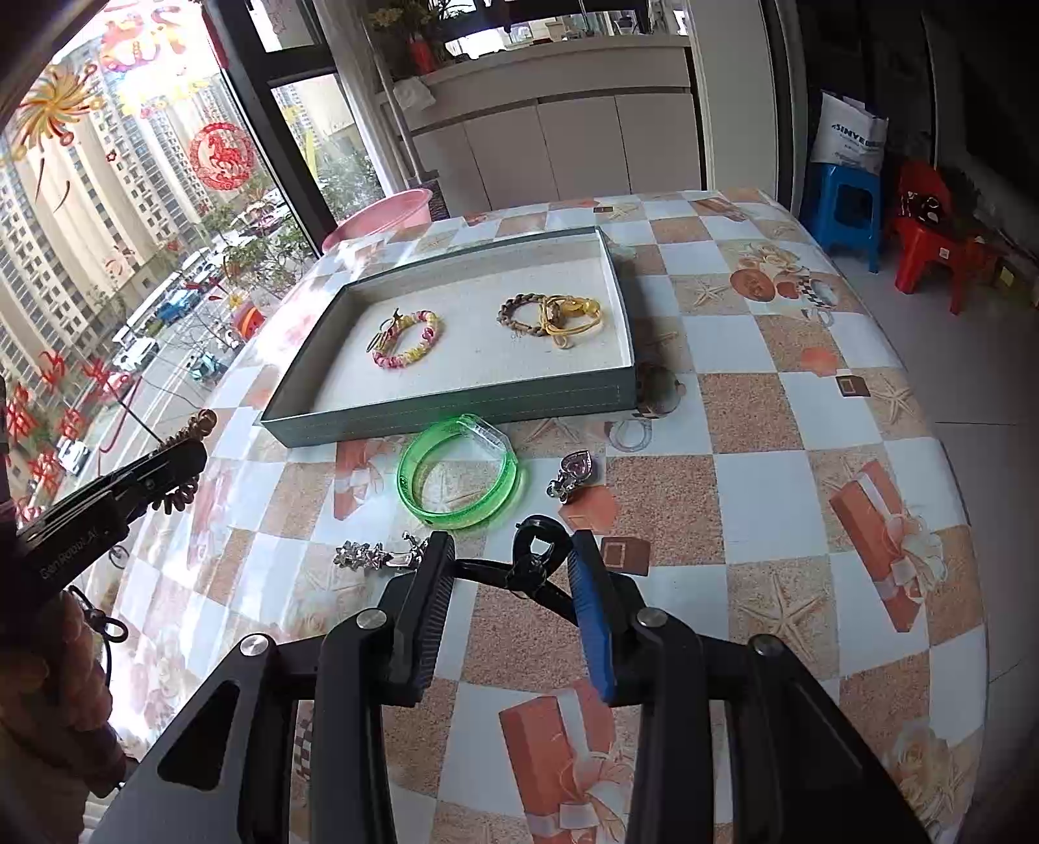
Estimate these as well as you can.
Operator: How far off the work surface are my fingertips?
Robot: 73 millimetres.
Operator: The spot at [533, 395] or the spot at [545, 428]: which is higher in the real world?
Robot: The spot at [533, 395].
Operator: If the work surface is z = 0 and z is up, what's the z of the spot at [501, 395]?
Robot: 26 millimetres.
